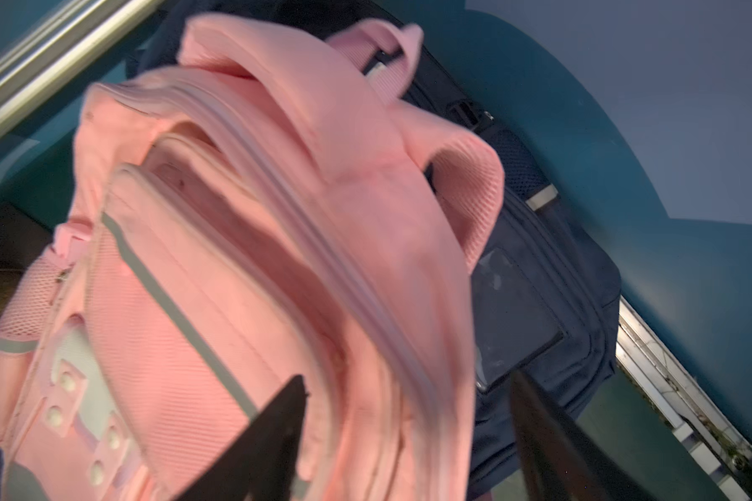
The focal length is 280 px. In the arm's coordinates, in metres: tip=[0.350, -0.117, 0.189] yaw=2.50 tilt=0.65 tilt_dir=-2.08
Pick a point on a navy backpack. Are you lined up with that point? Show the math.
Navy backpack: pixel (523, 303)
Where the gripper would land if lowered straight down: (420, 340)
Error right in the image ≈ 0.081 m
Error up in the image ≈ 0.028 m
Image right, in the arm's axes = (cos(yaw), sin(yaw)) = (cos(2.50), sin(2.50)) = (-0.801, 0.598)
Image up, in the arm's axes = (-sin(yaw), cos(yaw)) = (-0.598, -0.801)
Move = error right · image right + error up · image up = 0.081 · (-0.801, 0.598) + 0.028 · (-0.598, -0.801) = (-0.082, 0.026) m
Target = tip + move = (0.350, -0.117) + (-0.082, 0.026) = (0.268, -0.091) m
Length of the move = √((-0.082)² + 0.026²) = 0.086 m
Lined up (within 0.02 m)? 0.086 ≥ 0.02, so no
